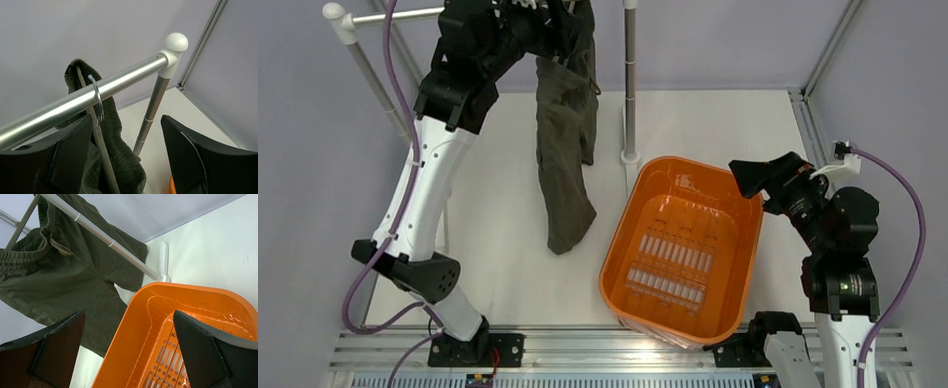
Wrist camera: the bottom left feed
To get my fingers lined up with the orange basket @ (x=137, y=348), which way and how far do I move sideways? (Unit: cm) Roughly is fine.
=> Right 2 cm.
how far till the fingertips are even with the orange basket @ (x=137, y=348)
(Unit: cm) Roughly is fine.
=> About 8 cm.
